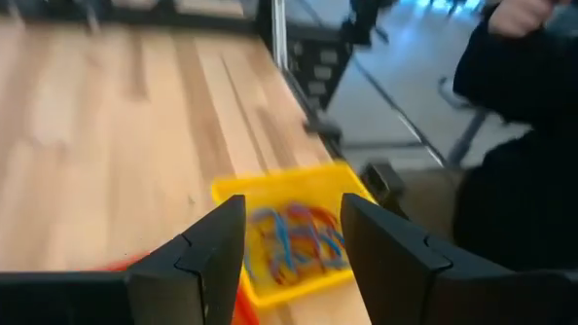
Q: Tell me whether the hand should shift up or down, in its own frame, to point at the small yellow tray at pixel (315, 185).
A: Down
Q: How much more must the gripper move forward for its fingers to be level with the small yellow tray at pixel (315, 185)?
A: Approx. 21.2 cm
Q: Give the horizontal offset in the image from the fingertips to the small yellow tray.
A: Right 4.0 cm
